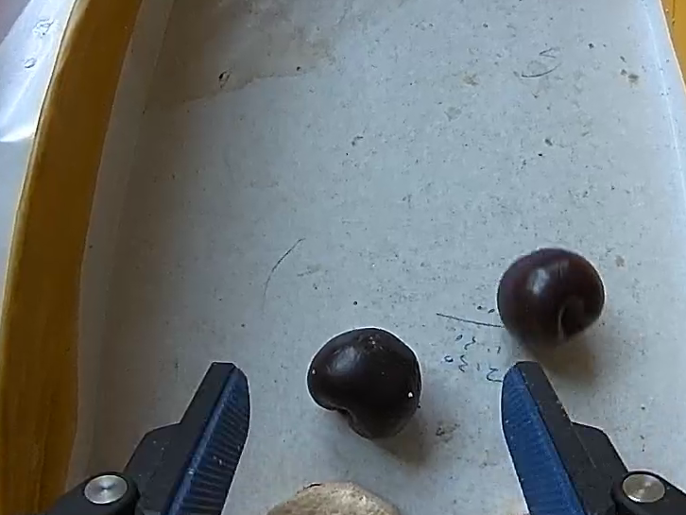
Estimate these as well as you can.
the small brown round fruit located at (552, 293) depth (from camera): 14.4 cm
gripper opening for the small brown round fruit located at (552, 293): 2.9 cm
